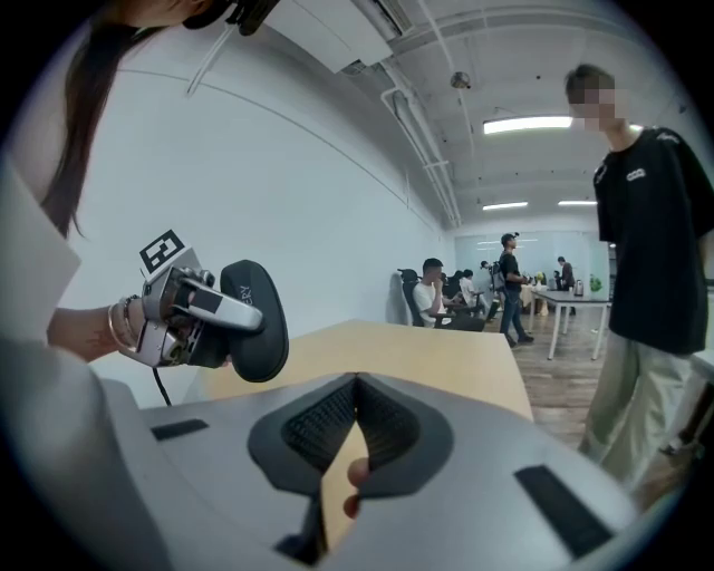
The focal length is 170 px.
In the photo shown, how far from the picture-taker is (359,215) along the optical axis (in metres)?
1.408

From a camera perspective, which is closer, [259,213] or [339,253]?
[259,213]

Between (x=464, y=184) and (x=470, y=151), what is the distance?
142.0 centimetres

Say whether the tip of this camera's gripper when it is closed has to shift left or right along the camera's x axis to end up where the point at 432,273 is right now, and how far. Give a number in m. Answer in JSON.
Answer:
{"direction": "right", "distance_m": 0.755}

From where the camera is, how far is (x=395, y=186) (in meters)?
2.017

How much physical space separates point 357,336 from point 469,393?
62.1cm

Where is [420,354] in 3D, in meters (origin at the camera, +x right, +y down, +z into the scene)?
(0.245, 0.264, 0.626)

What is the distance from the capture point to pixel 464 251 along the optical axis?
4450mm

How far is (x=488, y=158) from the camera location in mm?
2591

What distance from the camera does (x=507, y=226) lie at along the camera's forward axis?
361.9 centimetres

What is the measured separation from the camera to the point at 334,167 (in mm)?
1159

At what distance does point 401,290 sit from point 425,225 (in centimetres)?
173.3

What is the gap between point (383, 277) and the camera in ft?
5.569

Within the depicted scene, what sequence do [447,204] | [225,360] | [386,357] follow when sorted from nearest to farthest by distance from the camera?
[225,360] < [386,357] < [447,204]

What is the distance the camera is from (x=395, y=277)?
192.2 centimetres

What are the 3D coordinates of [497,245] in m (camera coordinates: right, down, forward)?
(3.837, -1.178, 3.830)

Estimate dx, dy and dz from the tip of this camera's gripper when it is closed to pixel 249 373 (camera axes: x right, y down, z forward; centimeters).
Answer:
(-10.7, 3.6, 4.0)

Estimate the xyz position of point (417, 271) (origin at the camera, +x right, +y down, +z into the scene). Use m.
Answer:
(0.922, -0.260, 2.540)

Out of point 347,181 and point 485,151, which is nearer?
point 347,181

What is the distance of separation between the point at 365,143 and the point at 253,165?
141.4 cm

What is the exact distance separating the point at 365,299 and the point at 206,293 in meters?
1.344

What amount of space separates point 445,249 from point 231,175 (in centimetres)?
505.8

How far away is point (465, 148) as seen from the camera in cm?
249.0

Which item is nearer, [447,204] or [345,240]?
[345,240]

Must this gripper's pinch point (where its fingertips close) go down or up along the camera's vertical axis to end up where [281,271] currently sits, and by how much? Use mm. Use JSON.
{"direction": "up", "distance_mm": 144}

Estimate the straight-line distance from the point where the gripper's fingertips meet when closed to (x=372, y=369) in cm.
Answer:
48.9

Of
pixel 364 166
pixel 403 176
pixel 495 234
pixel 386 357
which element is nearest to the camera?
pixel 386 357
